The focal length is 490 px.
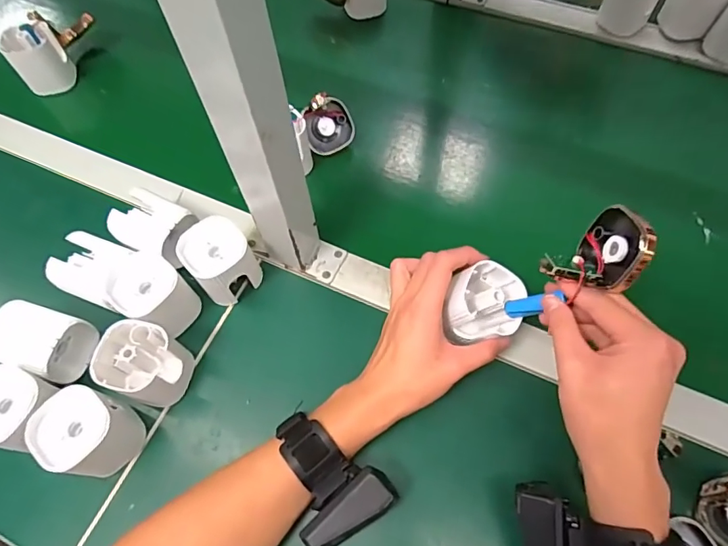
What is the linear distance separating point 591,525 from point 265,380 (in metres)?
0.283

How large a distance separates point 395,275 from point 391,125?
39.8 centimetres

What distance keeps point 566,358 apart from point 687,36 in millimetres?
523

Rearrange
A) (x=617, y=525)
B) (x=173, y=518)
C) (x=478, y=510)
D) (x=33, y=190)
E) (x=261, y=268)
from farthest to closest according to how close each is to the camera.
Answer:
(x=33, y=190)
(x=261, y=268)
(x=478, y=510)
(x=173, y=518)
(x=617, y=525)

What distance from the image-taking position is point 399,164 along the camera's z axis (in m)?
0.783

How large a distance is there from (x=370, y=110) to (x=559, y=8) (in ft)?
0.934

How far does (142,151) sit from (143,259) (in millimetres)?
384

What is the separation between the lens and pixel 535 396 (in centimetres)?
40.6

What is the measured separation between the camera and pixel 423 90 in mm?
715

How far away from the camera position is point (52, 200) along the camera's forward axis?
0.540 m

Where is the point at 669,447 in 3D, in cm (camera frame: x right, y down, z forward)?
(22.0, 12.5, 35.0)

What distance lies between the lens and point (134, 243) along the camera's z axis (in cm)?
43.8

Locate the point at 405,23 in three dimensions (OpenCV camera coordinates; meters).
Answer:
(0.057, -0.346, 0.675)

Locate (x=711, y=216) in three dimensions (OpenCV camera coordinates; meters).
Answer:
(0.346, -0.057, 0.486)

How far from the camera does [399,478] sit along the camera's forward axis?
0.397 meters

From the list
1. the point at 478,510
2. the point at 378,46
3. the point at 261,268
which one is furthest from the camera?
the point at 378,46

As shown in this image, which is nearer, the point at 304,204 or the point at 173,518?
the point at 173,518

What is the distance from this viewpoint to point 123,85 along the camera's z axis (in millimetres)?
691

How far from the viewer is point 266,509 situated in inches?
13.74

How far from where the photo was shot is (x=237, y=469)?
349mm

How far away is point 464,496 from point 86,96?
26.33 inches

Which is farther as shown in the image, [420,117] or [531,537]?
[420,117]

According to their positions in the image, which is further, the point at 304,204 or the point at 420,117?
the point at 420,117
